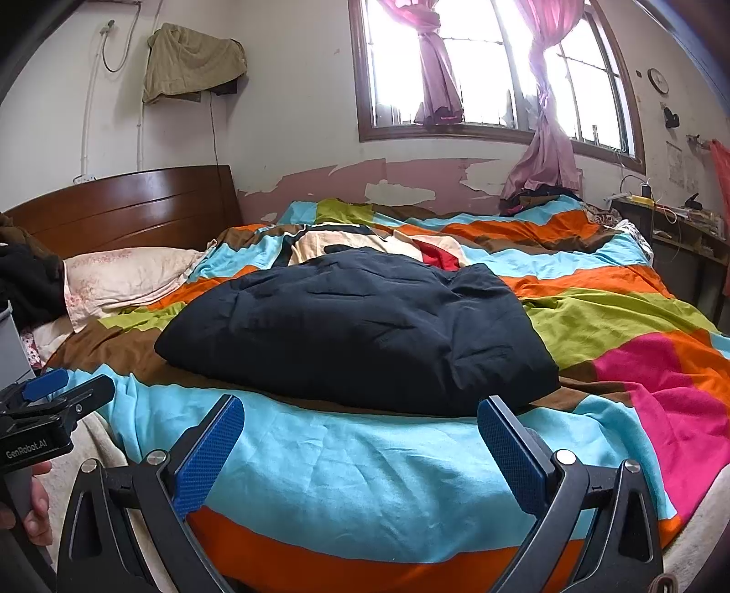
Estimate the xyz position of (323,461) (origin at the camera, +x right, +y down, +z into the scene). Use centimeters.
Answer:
(-3.0, 11.3, 19.6)

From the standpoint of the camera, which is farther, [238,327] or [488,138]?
[488,138]

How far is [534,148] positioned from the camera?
3.302 feet

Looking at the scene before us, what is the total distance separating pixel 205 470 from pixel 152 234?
4.408 feet

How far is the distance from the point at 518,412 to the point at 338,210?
3.994 ft

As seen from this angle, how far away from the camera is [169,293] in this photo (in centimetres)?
72.9

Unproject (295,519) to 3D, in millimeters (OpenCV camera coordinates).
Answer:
(-47, 144, 155)

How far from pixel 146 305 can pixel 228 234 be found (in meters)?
0.45

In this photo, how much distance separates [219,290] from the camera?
1.416 ft

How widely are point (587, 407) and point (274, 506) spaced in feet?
0.98

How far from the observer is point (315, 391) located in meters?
0.28

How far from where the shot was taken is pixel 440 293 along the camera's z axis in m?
0.36

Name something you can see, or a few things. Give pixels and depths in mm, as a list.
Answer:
- dark folded garment (361,333): 278 mm

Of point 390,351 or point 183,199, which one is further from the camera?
point 183,199

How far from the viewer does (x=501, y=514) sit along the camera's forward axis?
0.13 meters

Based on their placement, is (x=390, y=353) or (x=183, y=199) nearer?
(x=390, y=353)

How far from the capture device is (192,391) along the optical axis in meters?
0.28

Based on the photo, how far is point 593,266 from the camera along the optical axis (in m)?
0.58
